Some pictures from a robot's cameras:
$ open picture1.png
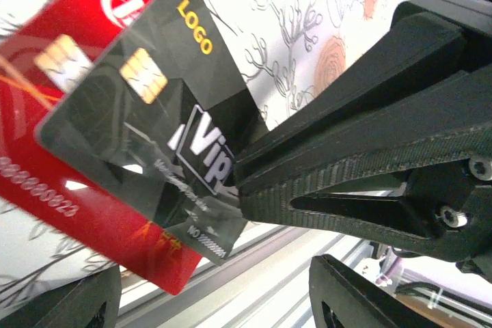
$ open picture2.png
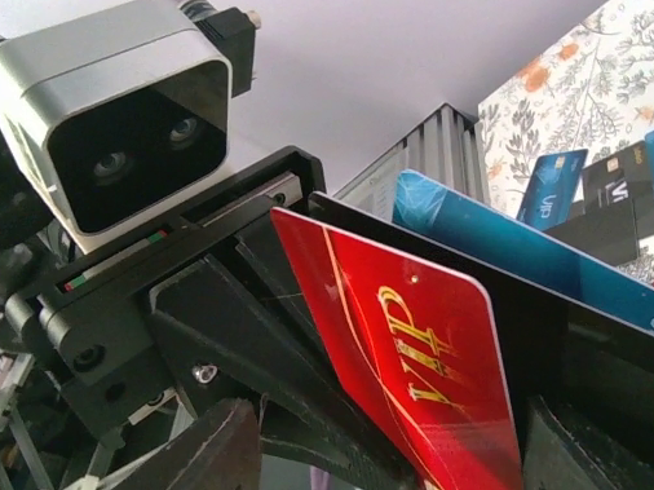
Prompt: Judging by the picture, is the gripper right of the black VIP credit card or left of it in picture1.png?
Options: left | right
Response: right

